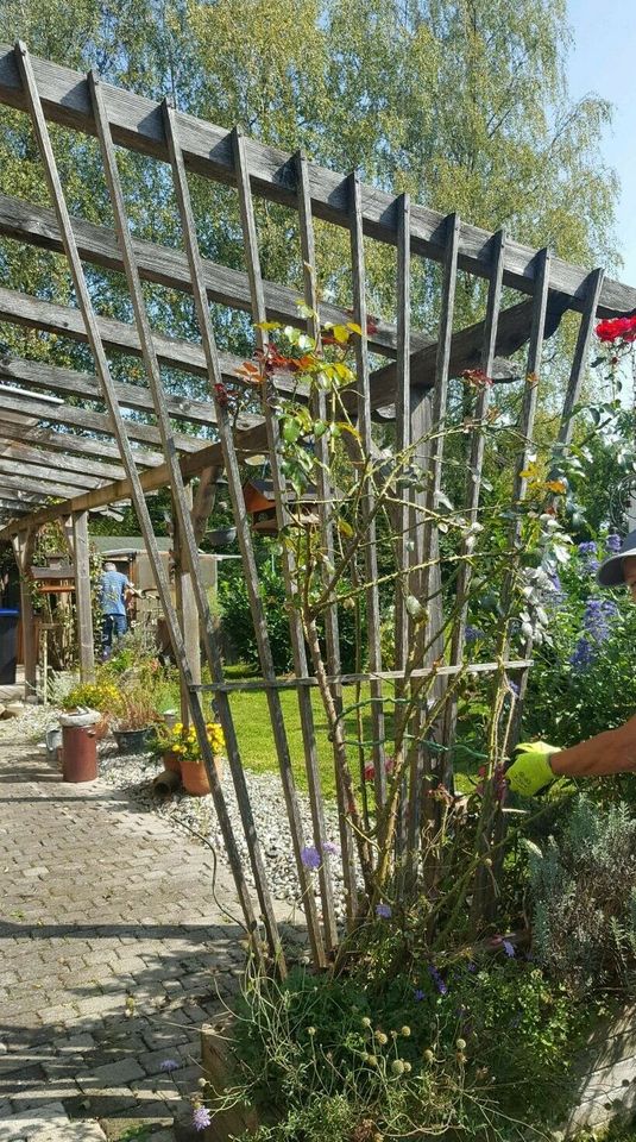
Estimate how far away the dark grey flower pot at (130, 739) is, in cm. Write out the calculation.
Edge pixels: (112, 734), (151, 734)
Physical size ≈ 35.4 cm
Size in the image = 151 − 112 = 39 px
Focal length ≈ 880 px
Distance from the camera = focal length × physical size / size in the image = 880 × 35.4 / 39 = 798.8 cm
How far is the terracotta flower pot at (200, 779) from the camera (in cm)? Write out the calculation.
Edge pixels: (180, 774), (222, 774)
Physical size ≈ 30.6 cm
Size in the image = 222 − 180 = 42 px
Distance from the camera = focal length × physical size / size in the image = 880 × 30.6 / 42 = 641.1 cm
